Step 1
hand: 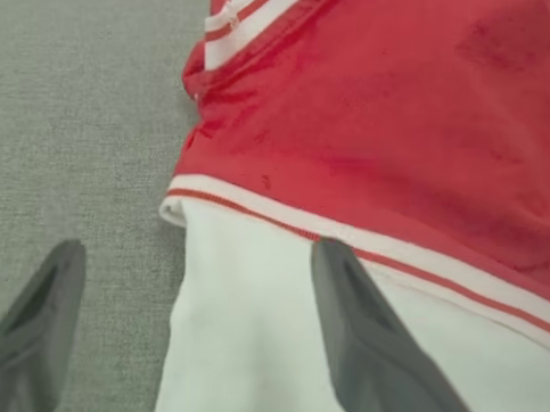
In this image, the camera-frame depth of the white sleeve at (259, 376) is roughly 15.3 cm.
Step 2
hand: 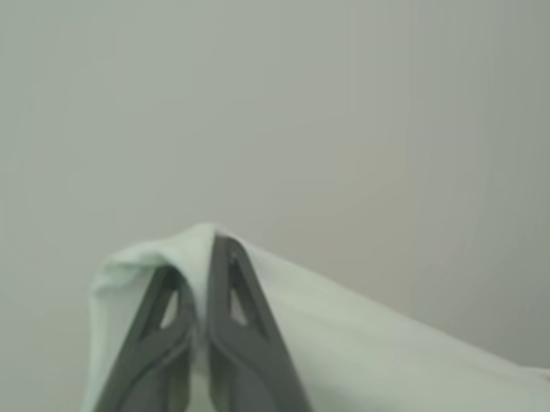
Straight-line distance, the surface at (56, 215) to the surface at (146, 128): 8.8 cm.
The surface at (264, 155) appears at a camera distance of 42.8 cm.
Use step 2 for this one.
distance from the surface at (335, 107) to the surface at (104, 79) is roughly 18.3 cm
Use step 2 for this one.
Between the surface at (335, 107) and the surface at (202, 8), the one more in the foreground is the surface at (202, 8).
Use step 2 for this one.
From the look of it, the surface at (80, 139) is 36.4 cm from the camera.
